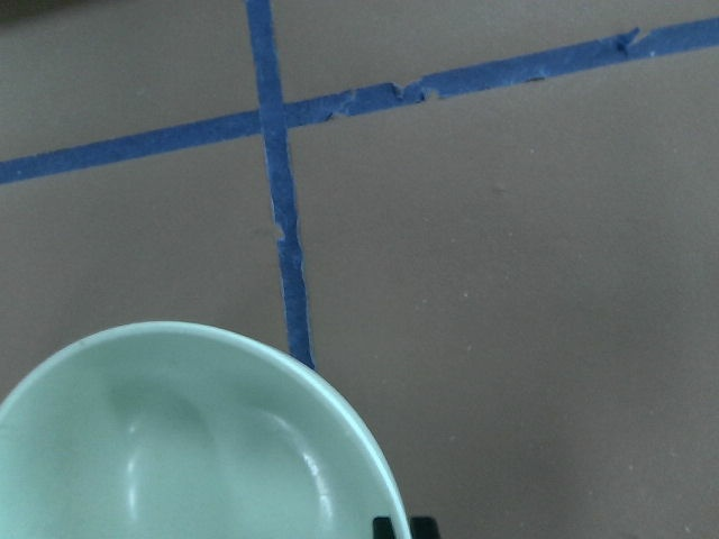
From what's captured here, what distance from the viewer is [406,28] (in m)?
0.193

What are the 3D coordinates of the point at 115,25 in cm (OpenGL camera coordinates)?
(-10.2, 10.1, -21.5)

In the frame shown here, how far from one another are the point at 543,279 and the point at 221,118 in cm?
13.6

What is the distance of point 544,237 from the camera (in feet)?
0.596

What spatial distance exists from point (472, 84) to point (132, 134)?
13.6cm

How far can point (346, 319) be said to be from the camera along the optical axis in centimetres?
19.2

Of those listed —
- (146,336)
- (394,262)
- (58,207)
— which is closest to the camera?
(146,336)

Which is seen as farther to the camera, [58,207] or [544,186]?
[58,207]

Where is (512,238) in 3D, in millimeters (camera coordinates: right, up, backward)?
(54, 10, -183)

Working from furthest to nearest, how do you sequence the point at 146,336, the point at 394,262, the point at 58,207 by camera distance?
1. the point at 58,207
2. the point at 394,262
3. the point at 146,336

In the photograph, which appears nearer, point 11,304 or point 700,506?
point 700,506

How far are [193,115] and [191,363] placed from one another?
0.100 meters

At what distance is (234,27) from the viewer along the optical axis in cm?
20.6

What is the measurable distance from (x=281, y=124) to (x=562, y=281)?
0.119 meters

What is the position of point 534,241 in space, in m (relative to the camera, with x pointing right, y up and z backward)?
(0.061, 0.009, -0.182)

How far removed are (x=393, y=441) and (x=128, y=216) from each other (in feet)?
0.448

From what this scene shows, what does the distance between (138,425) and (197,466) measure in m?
0.025

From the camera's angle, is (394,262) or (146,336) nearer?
(146,336)

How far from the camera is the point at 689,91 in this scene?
175 millimetres

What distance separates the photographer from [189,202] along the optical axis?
0.674 ft

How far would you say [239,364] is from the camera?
0.173 meters

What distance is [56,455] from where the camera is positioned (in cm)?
16.8

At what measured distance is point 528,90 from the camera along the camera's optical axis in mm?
185
